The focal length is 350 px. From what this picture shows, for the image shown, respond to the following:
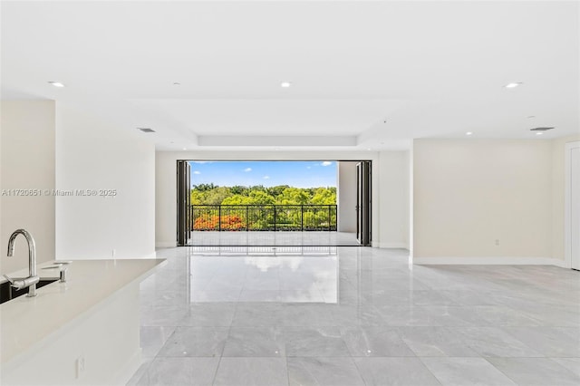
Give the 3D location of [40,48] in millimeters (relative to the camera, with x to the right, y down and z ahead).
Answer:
(-1852, -1072, 2574)

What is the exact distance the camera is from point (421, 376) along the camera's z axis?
267 centimetres

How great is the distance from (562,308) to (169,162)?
8161mm

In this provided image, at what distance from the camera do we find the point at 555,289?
5.17 m

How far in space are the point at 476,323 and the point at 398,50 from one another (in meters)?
3.01

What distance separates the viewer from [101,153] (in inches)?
213

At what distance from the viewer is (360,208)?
979cm

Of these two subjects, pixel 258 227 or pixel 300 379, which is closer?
pixel 300 379

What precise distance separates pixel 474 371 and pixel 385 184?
644 centimetres

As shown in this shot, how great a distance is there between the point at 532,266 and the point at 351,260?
11.4ft

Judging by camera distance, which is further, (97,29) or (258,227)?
(258,227)

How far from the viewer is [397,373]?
2.71 metres

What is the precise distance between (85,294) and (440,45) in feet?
9.34

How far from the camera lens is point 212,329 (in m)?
3.57

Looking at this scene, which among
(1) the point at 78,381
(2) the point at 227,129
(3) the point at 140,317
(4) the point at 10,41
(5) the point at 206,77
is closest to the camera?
(1) the point at 78,381

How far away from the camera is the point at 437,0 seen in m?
1.96

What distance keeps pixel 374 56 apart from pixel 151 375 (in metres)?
3.03

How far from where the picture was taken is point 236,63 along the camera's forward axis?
2.89 metres

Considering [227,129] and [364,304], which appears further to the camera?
[227,129]

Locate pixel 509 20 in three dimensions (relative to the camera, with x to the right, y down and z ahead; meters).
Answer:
(1.37, -1.08, 2.16)

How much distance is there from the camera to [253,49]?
2598mm

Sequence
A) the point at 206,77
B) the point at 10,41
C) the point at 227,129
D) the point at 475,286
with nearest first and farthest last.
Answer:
the point at 10,41
the point at 206,77
the point at 475,286
the point at 227,129

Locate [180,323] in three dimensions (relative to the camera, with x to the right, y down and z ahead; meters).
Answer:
(-1.17, 1.40, 3.72)
